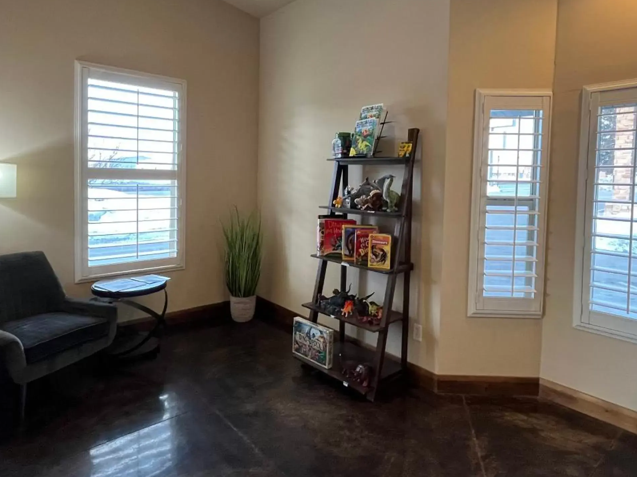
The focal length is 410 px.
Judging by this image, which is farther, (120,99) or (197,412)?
(120,99)

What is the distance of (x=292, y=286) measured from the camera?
406 centimetres

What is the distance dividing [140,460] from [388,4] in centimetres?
327

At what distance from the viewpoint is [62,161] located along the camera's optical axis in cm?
331

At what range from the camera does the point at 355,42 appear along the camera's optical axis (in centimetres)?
317

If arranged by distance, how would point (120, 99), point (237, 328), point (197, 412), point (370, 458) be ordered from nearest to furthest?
point (370, 458) → point (197, 412) → point (120, 99) → point (237, 328)

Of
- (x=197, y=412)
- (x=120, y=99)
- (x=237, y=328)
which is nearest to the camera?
(x=197, y=412)

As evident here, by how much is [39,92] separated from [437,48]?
3.02 metres

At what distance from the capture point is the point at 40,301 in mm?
3099

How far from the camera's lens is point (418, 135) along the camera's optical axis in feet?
8.85

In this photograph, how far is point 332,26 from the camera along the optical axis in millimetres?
3360

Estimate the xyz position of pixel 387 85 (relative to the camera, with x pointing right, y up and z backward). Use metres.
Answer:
(0.52, 1.17, -2.98)

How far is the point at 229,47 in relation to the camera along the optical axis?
4052 mm

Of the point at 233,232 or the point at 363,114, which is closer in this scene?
the point at 363,114

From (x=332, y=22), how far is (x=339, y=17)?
3.6 inches

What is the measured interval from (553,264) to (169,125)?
3373 millimetres

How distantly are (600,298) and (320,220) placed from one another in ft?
6.23

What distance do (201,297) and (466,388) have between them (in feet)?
8.55

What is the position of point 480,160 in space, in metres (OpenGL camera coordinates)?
(1.07, 0.52, -2.62)

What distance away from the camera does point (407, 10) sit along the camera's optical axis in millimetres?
2761

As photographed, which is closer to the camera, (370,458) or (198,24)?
(370,458)

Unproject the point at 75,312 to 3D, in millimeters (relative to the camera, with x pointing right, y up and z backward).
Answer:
(-1743, -513, -3095)

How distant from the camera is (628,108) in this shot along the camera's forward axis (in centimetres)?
226
